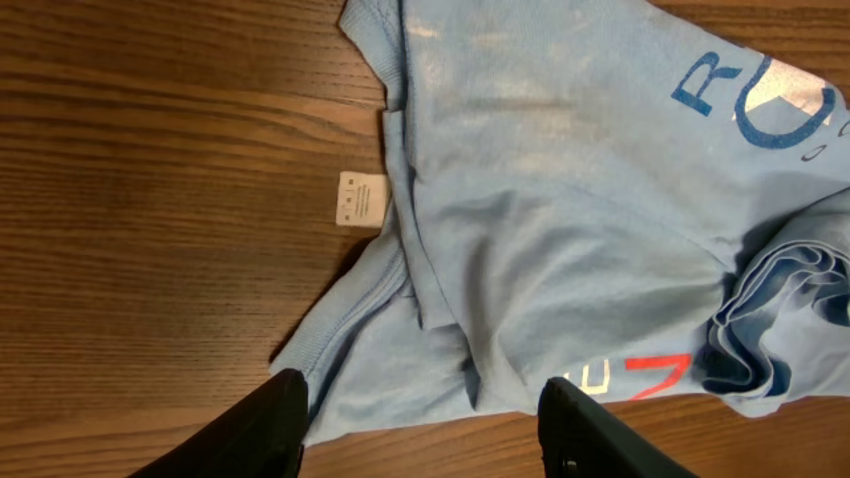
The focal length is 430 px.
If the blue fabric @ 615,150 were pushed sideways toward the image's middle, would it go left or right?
Left
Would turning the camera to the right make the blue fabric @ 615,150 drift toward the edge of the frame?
No
